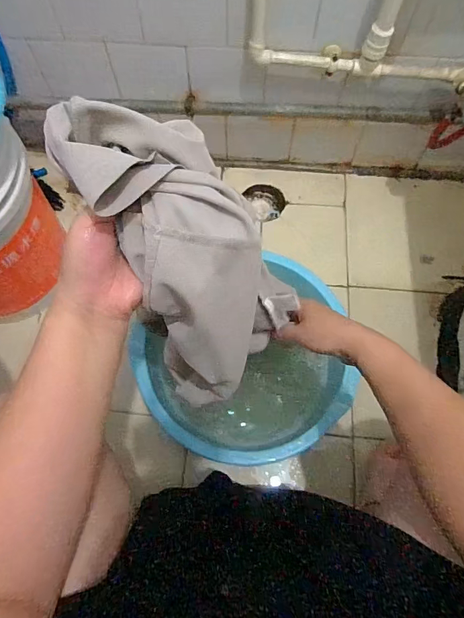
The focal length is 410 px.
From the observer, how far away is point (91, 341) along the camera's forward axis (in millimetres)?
302

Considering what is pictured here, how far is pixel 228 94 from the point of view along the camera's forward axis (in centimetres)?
78.3

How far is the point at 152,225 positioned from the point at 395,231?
0.78 metres

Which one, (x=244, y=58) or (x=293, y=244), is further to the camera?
(x=293, y=244)

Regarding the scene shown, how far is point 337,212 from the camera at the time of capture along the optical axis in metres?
0.94

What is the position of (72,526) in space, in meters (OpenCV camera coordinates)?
(-0.110, 0.149, 0.292)

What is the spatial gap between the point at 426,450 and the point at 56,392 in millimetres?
300

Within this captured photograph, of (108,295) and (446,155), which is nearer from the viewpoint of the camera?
(108,295)

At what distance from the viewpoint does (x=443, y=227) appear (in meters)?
0.92

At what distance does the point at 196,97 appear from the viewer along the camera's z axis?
0.79 m

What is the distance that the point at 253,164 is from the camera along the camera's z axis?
992 mm

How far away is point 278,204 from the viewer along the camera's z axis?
0.97 metres

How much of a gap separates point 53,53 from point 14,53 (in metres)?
0.08

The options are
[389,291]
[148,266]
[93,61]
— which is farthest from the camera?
[389,291]

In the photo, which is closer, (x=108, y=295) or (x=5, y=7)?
(x=108, y=295)

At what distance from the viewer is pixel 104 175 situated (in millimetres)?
244

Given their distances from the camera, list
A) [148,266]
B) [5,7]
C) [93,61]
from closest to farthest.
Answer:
1. [148,266]
2. [5,7]
3. [93,61]

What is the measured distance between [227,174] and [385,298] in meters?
0.47

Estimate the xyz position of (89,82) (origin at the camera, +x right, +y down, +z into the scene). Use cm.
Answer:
(-28.8, -46.1, 77.7)

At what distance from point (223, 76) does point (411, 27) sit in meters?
0.33

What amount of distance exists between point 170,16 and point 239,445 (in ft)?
2.37

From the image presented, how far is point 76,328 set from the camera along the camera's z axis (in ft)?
0.97

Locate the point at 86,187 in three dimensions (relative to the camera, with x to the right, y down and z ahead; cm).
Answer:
(-9.1, -7.7, 24.6)
